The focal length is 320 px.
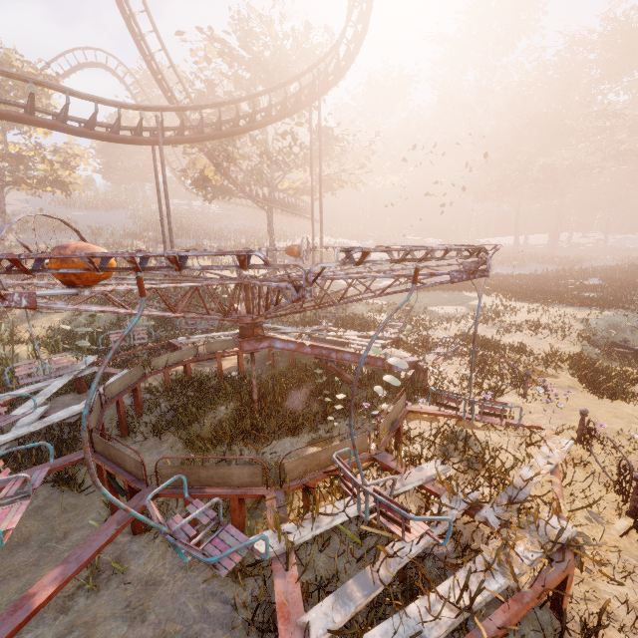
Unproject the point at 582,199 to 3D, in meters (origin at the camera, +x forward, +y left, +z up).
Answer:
(69.69, -57.60, 26.02)

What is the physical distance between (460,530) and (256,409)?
198 inches

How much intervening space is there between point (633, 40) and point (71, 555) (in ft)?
236

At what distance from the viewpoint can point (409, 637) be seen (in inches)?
106

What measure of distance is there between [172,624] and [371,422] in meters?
5.01

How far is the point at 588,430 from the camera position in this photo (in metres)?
6.25

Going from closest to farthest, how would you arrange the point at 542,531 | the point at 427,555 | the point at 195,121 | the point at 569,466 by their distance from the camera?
the point at 542,531
the point at 427,555
the point at 569,466
the point at 195,121

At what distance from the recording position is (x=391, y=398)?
8.56 metres

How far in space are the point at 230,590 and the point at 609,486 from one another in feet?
20.2

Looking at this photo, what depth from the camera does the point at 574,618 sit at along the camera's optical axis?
11.6ft

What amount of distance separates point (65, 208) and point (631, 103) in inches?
4052

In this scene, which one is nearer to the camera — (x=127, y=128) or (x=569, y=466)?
(x=569, y=466)

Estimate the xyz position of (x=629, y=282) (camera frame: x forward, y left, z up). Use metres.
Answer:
(23.83, -23.20, 2.72)

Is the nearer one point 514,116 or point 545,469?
point 545,469

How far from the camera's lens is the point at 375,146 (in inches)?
2020

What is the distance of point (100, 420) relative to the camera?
6523 millimetres

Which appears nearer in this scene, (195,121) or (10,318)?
(10,318)

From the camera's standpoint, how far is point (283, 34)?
76.3 ft

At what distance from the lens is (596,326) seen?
13898 millimetres

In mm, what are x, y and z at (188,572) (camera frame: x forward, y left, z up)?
(4262, 1738, -3389)

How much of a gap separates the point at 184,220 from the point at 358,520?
5677 centimetres

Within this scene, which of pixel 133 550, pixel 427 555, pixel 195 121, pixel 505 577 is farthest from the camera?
pixel 195 121

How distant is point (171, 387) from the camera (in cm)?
936
